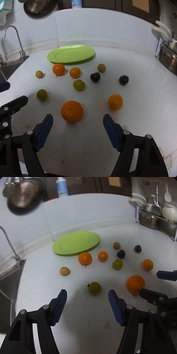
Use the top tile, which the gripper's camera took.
1. Depth of the large orange at <72, 111> from the viewer, in millimeters? Leave out the unit.
140
2. Would you say the large orange at <72, 111> is wider than 20 mm? True or false?
true
